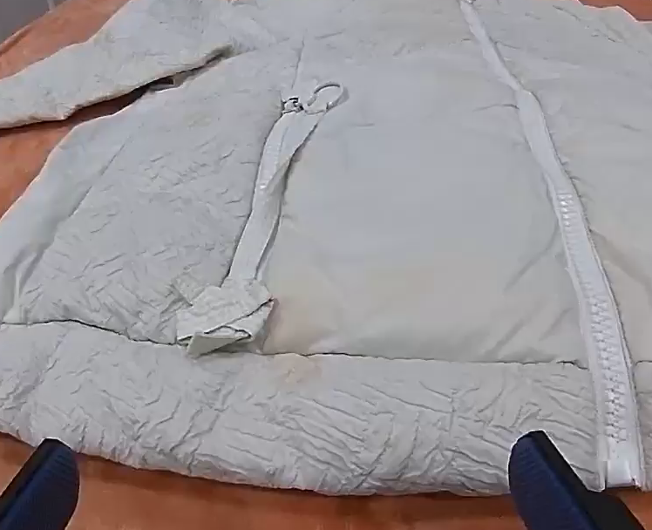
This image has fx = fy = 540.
What is the distance between the camera and pixel (x=154, y=257)?
A: 47.0 centimeters B: 23.0 centimeters
B

What is the distance between the camera and pixel (x=390, y=510)?
A: 6.1 centimeters B: 18.5 centimeters C: 8.8 centimeters D: 12.8 centimeters
B

What is the distance between the camera and pixel (x=580, y=486)?
A: 8.2 centimeters B: 3.8 centimeters
A

